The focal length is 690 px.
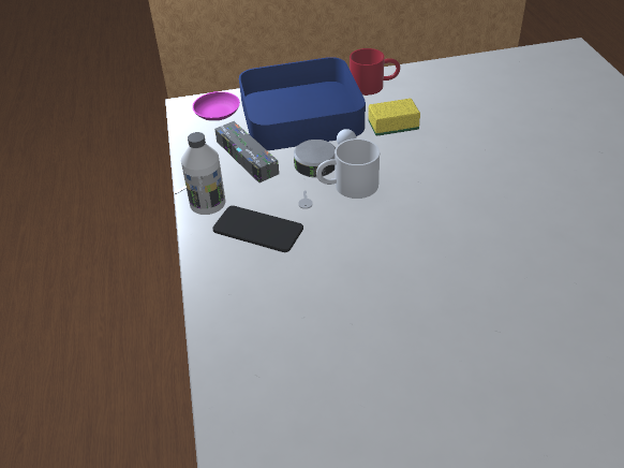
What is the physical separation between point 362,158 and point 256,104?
0.335 meters

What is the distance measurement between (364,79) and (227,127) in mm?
328

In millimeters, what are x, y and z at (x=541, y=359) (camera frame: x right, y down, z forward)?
(328, 178, 1003)

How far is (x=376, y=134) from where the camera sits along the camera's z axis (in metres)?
1.410

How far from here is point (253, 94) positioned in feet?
5.060

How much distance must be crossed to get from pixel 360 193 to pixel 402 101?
279 millimetres

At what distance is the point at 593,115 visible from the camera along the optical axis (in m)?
1.437

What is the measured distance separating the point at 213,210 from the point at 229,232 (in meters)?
0.071

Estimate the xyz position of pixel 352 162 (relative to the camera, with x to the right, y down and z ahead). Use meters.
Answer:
(0.077, -0.136, 1.312)

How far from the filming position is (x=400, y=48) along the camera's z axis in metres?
1.952

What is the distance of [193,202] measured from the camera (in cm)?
124.2

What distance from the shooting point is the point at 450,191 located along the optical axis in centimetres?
127.7

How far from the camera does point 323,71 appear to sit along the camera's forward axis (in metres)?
1.551

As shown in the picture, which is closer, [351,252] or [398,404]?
[398,404]

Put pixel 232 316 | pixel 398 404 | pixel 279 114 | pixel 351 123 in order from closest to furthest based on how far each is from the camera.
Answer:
pixel 398 404 → pixel 232 316 → pixel 351 123 → pixel 279 114

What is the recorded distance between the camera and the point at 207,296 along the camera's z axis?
110.9 cm

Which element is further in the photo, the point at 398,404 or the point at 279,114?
the point at 279,114

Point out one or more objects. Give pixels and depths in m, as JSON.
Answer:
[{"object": "box", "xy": [247, 151], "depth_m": 1.332}, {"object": "bin", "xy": [299, 101], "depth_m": 1.515}, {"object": "bowl", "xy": [216, 105], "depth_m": 1.514}, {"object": "bottle", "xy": [203, 176], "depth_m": 1.194}]
